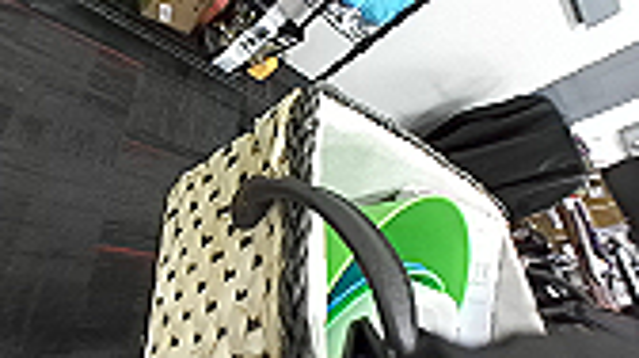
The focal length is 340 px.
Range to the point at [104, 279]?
roughly 0.833 metres
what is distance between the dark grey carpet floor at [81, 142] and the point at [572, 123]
roughly 2.530 metres
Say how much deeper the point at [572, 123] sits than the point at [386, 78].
roughly 0.364 metres
